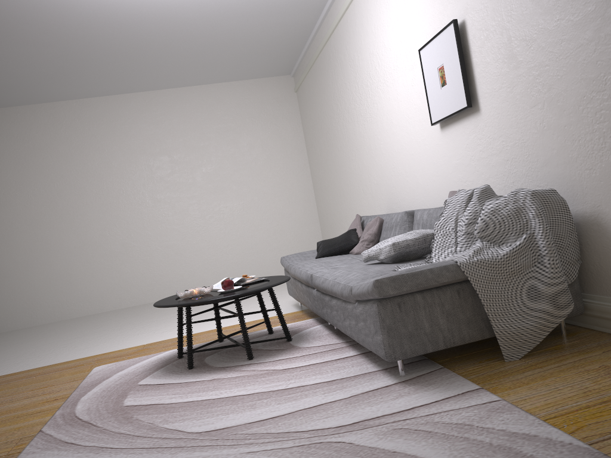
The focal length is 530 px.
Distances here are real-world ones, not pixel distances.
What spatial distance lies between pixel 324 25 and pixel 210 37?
4.57 feet

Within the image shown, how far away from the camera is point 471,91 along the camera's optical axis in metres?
3.46

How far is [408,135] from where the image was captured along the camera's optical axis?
458cm

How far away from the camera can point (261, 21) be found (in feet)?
20.4

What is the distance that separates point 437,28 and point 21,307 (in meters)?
7.05

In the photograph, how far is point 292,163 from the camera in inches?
340

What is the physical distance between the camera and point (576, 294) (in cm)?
263

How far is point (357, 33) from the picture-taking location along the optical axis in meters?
5.35

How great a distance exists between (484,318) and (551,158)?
0.96m

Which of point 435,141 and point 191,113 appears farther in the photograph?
point 191,113

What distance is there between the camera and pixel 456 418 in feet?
6.25

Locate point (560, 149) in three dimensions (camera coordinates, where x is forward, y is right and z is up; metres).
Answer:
(2.73, 1.21, 0.41)

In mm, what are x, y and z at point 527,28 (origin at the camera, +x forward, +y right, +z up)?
(2814, 1070, 1069)

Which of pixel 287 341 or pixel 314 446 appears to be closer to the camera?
pixel 314 446

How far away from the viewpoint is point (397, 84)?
4.62m

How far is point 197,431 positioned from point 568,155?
221cm

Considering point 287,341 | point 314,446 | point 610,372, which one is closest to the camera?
point 314,446

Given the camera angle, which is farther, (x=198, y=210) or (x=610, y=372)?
(x=198, y=210)

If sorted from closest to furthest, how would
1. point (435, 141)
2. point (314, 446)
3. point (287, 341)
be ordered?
point (314, 446) < point (287, 341) < point (435, 141)

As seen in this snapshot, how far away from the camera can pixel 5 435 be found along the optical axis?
8.88 feet

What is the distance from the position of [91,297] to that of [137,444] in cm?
633

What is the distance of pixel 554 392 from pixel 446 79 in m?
2.31

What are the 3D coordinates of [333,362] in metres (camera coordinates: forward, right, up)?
(2.93, 0.04, -0.74)
